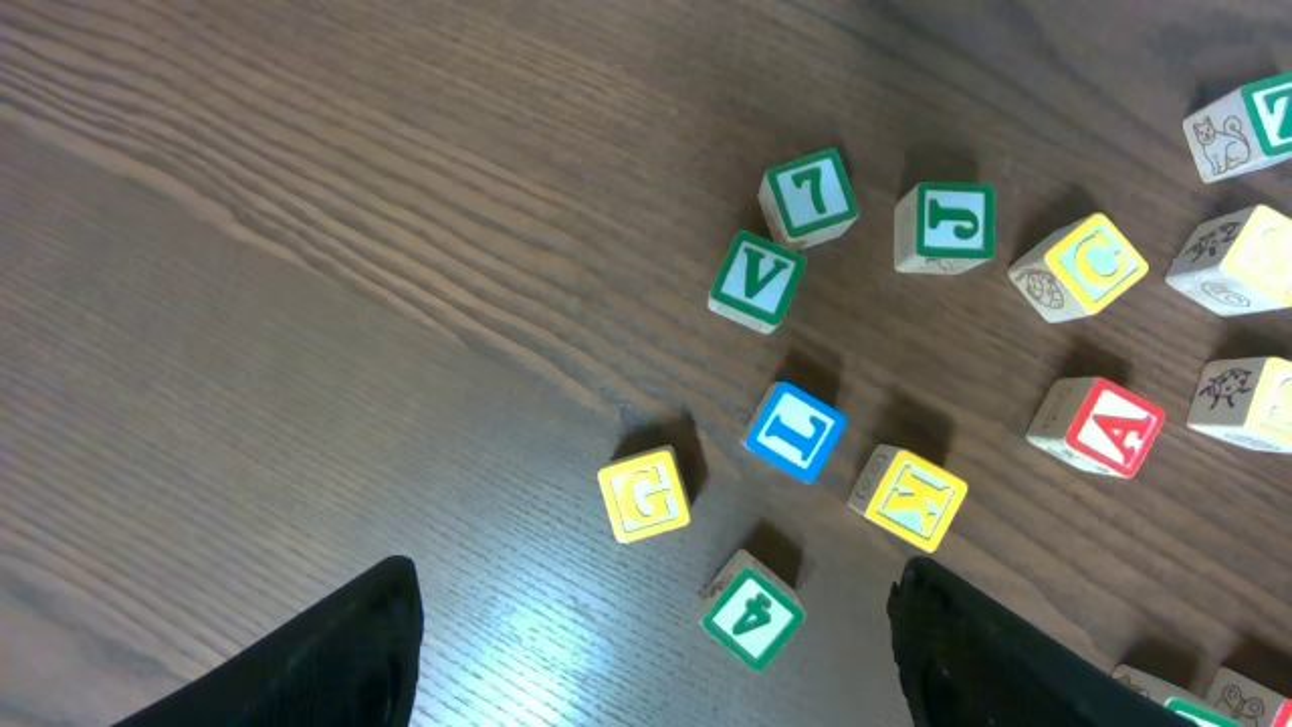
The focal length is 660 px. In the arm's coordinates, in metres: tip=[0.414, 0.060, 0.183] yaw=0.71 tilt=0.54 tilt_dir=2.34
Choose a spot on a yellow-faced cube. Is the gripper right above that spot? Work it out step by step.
Yellow-faced cube: pixel (642, 493)
Spot straight below the gripper: (662, 486)
Offset right in the image: about -0.008 m
Offset up in the image: about -0.003 m
Image right, in the arm's axes = (cos(yaw), sin(yaw)) = (cos(0.71), sin(0.71)) = (0.758, 0.652)
Image up, in the arm's axes = (-sin(yaw), cos(yaw)) = (-0.652, 0.758)
Move = offset right * image right + offset up * image up = -0.008 * (0.758, 0.652) + (-0.003) * (-0.652, 0.758) = (-0.004, -0.007) m
Target = tip + move = (0.414, 0.060) + (-0.004, -0.007) = (0.410, 0.053) m
Length of the move = sqrt((-0.004)^2 + (-0.007)^2) = 0.008 m
Lined up (within 0.02 m)? 0.008 < 0.02, so yes
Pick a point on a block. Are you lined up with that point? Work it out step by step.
Block: pixel (909, 495)
Spot straight below the gripper: (662, 486)
Offset right in the image: about 0.094 m
Offset up in the image: about -0.001 m
Image right, in the arm's axes = (cos(yaw), sin(yaw)) = (cos(0.71), sin(0.71)) = (0.758, 0.652)
Image up, in the arm's axes = (-sin(yaw), cos(yaw)) = (-0.652, 0.758)
Move = offset right * image right + offset up * image up = 0.094 * (0.758, 0.652) + (-0.001) * (-0.652, 0.758) = (0.072, 0.061) m
Target = tip + move = (0.414, 0.060) + (0.072, 0.061) = (0.486, 0.121) m
Length of the move = sqrt(0.072^2 + 0.061^2) = 0.094 m
Lined up (within 0.02 m)? 0.094 >= 0.02, so no
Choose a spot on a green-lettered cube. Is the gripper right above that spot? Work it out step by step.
Green-lettered cube: pixel (943, 219)
Spot straight below the gripper: (662, 486)
Offset right in the image: about 0.108 m
Offset up in the image: about 0.105 m
Image right, in the arm's axes = (cos(yaw), sin(yaw)) = (cos(0.71), sin(0.71)) = (0.758, 0.652)
Image up, in the arm's axes = (-sin(yaw), cos(yaw)) = (-0.652, 0.758)
Move = offset right * image right + offset up * image up = 0.108 * (0.758, 0.652) + 0.105 * (-0.652, 0.758) = (0.013, 0.150) m
Target = tip + move = (0.414, 0.060) + (0.013, 0.150) = (0.427, 0.210) m
Length of the move = sqrt(0.013^2 + 0.150^2) = 0.151 m
Lined up (within 0.02 m)? 0.151 >= 0.02, so no
